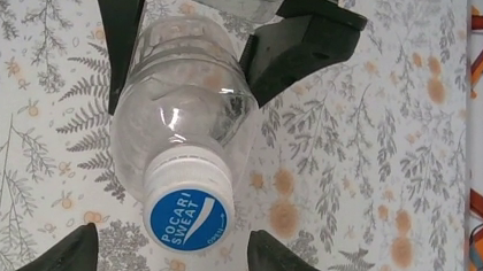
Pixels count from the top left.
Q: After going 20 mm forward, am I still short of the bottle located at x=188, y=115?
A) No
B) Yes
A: B) Yes
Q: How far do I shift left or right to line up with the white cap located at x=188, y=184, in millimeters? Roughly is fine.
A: 5 mm to the right
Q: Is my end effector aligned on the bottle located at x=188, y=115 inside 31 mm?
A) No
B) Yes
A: B) Yes
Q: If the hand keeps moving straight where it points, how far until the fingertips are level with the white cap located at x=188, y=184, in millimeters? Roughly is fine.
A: 5 mm
